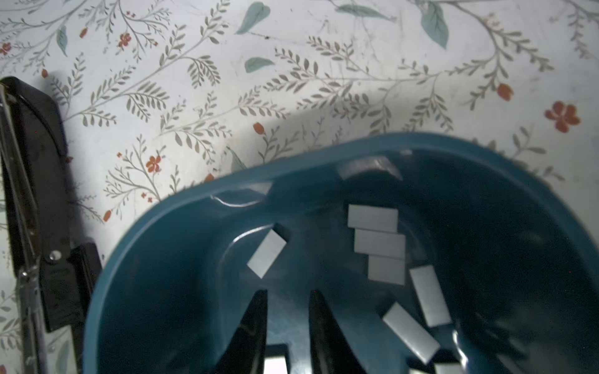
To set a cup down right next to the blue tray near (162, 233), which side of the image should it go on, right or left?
left
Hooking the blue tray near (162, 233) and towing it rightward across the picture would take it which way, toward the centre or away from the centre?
toward the centre
